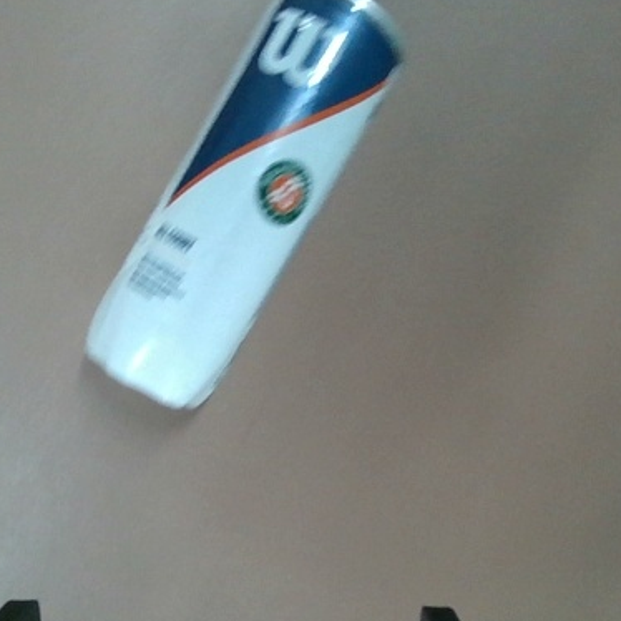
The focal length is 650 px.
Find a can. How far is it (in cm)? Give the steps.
Position in the image: (316, 70)
Edges: (186, 156), (308, 226)
Size in the image = √((308 - 186)² + (226 - 156)²) = 141 px
Actual size ≈ 6.9 cm
Depth = focal length · actual size / size in the image = 650 · 6.9 / 141 = 31.8 cm
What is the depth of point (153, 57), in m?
0.35
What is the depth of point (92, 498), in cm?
39.1
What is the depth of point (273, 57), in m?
0.30
